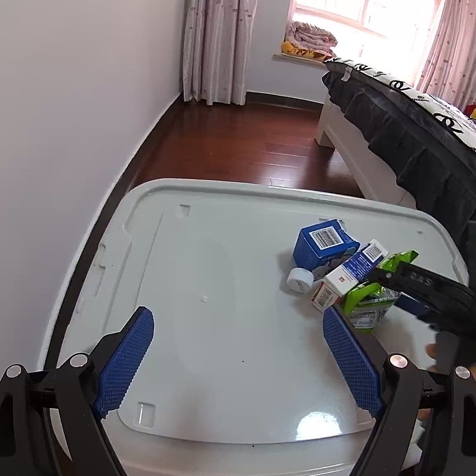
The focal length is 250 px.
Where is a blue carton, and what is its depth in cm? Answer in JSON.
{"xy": [323, 245], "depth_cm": 29.0}
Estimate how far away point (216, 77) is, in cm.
152.3
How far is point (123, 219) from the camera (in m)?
0.35
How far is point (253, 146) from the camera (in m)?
1.30
